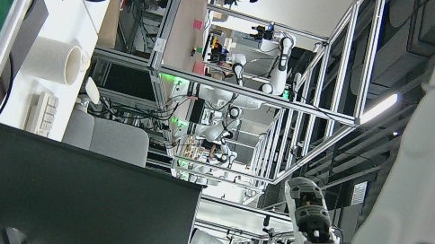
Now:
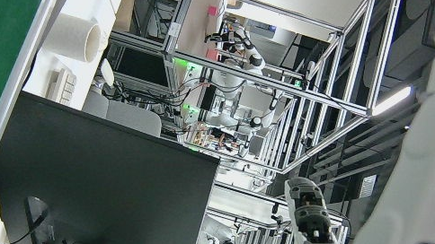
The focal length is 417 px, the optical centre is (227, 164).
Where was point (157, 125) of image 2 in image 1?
[144, 142]
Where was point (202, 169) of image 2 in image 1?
[183, 195]
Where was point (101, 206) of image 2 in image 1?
[81, 235]
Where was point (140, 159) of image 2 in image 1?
[119, 187]
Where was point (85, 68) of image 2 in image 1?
[67, 90]
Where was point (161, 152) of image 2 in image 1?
[140, 179]
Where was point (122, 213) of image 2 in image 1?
[104, 241]
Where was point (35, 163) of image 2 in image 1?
[11, 194]
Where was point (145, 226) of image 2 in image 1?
out of view
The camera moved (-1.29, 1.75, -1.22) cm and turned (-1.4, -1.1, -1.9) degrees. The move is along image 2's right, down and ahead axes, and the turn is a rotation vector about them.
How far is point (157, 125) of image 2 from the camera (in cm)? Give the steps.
Same point in image 1: (144, 142)
Lens distortion: small
With the camera's turn undone = (144, 142) rotated by (1.4, 1.1, 1.9) degrees = (153, 129)
Parallax in x = 153 - 157 = -4 px, too small to triangulate
Estimated depth ≈ 186.5 cm
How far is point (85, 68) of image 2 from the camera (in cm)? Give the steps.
Same point in image 1: (67, 90)
Lens distortion: small
With the camera's turn undone = (67, 90) rotated by (1.4, 1.1, 1.9) degrees = (78, 75)
Parallax in x = 78 - 85 = -7 px, too small to triangulate
Estimated depth ≈ 108.4 cm
